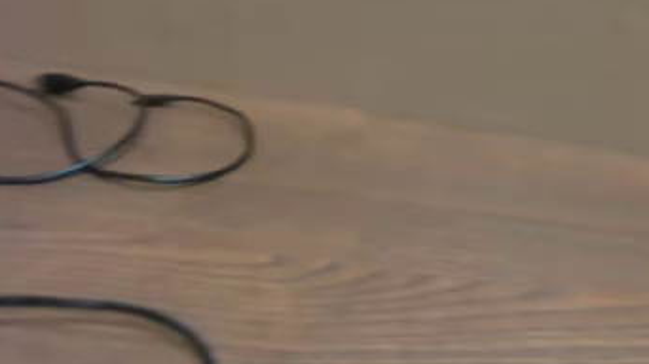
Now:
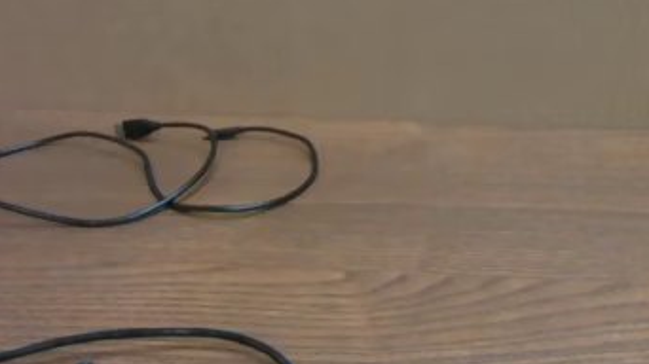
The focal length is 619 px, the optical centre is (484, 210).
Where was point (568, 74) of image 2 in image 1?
[515, 80]
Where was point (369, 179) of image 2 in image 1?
[305, 163]
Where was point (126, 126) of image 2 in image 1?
[45, 79]
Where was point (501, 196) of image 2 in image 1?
[439, 194]
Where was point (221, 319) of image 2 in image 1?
[135, 294]
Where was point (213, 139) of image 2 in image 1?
[141, 104]
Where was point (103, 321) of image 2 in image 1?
[2, 286]
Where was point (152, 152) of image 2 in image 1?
[72, 111]
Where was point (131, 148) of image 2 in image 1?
[49, 104]
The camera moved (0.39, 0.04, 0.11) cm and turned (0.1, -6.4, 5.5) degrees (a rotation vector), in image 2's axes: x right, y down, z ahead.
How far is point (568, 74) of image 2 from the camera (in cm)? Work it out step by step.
In image 1: (515, 80)
Lens distortion: small
Corrected for the turn = (515, 80) rotated by (-0.1, 6.4, -5.5) degrees = (572, 74)
Shift in x = 572 − 568 = 4 px, too small to triangulate
Estimated depth ≈ 59.6 cm
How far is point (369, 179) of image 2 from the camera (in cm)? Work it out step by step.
In image 1: (305, 163)
Lens distortion: small
Corrected for the turn = (305, 163) rotated by (-0.1, 6.4, -5.5) degrees = (374, 179)
Shift in x = 374 − 369 = 5 px, too small to triangulate
Estimated depth ≈ 51.2 cm
